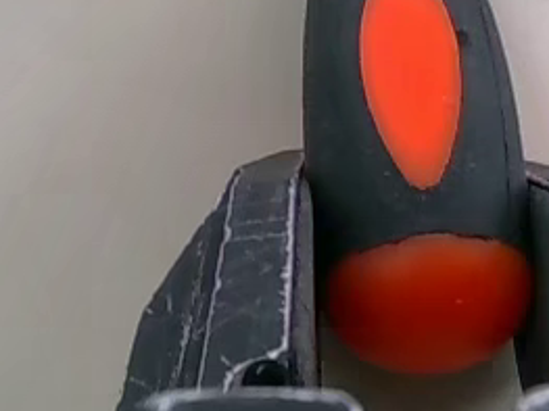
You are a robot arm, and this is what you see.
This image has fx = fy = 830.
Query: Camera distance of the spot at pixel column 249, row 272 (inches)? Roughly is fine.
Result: The camera is 3 in from the spot at pixel column 249, row 272.
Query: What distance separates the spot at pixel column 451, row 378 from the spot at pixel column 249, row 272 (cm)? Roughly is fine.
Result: It comes to 4 cm.
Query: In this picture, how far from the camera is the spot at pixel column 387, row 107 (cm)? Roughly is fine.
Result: 9 cm, roughly.
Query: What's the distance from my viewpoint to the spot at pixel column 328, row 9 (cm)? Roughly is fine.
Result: Depth: 9 cm.
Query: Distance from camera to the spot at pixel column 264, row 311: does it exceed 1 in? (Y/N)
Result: Y
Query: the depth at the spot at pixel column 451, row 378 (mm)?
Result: Roughly 96 mm from the viewpoint.
